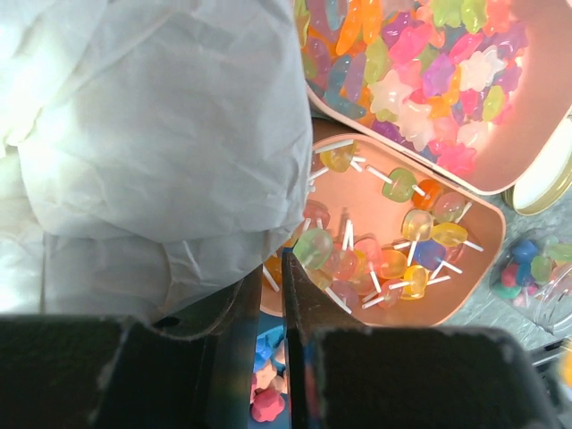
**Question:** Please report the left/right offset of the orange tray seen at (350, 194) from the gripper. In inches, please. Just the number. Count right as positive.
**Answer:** 1.8

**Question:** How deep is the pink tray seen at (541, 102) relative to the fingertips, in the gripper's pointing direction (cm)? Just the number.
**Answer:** 11.4

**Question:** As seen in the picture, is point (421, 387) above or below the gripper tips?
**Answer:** below

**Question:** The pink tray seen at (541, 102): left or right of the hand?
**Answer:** right

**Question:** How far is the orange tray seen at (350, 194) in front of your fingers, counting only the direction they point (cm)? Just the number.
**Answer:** 6.6

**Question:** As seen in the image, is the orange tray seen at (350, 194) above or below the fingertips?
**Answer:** above

